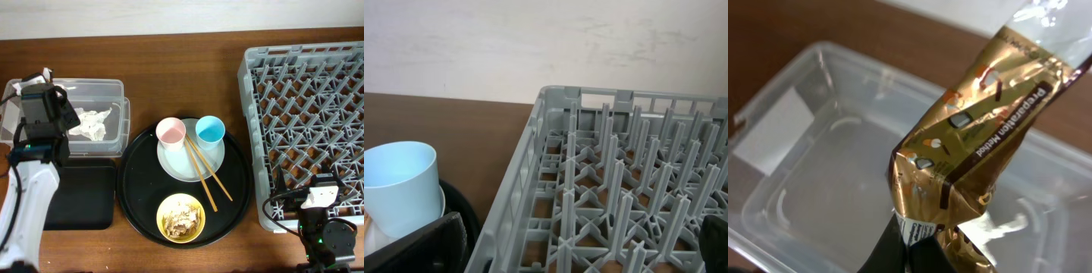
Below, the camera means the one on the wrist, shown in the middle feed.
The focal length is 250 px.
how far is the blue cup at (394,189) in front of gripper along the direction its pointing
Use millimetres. 100 millimetres
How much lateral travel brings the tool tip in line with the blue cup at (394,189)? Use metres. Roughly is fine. 0.16 metres to the left
